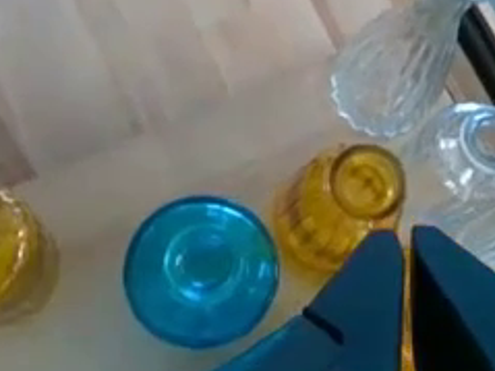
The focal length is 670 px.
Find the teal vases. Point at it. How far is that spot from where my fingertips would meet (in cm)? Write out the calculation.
Where the fingertips would meet: pixel (407, 256), depth ~ 10.9 cm
Teal vases: pixel (201, 266), depth ~ 29.3 cm
Ahead = object depth - fingertip depth = 29.3 - 10.9 = 18.4 cm
Right of the fingertips ~ -7.2 cm
Down from the fingertips ~ 3.6 cm
Straight-line distance = sqrt(ahead**2 + right**2 + down**2) = sqrt(18.4**2 + (-7.2)**2 + 3.6**2) = 20.1 cm
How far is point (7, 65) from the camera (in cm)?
43.9
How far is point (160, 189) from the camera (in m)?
0.392
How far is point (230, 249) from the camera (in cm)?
29.9
